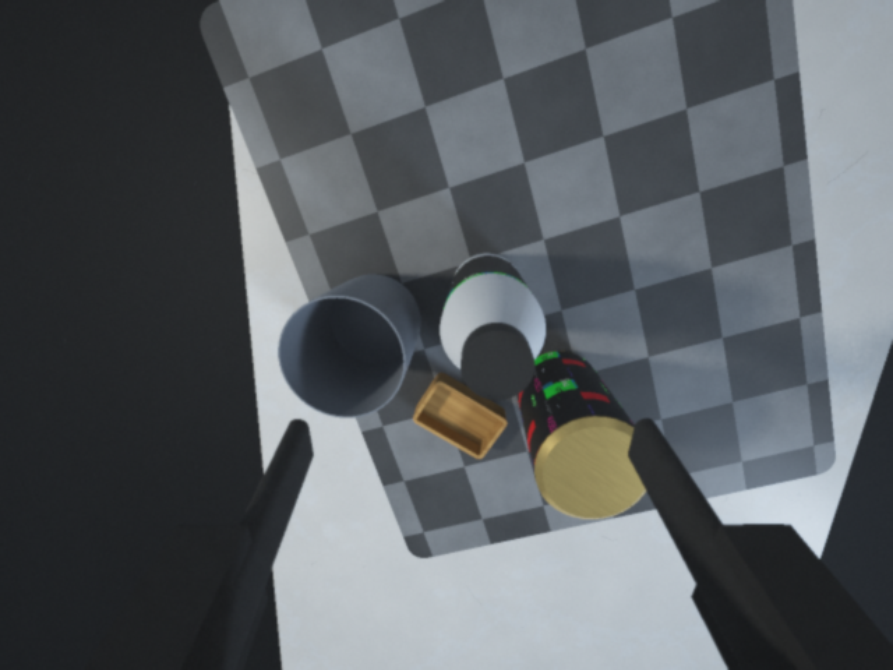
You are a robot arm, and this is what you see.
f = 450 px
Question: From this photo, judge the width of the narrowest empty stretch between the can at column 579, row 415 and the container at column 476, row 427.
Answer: 13 mm

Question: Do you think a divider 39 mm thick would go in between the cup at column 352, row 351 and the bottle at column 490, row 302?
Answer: Nope

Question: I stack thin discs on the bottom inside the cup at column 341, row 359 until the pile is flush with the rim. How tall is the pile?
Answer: 92 mm

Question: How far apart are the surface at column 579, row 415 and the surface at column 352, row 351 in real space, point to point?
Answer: 193 mm

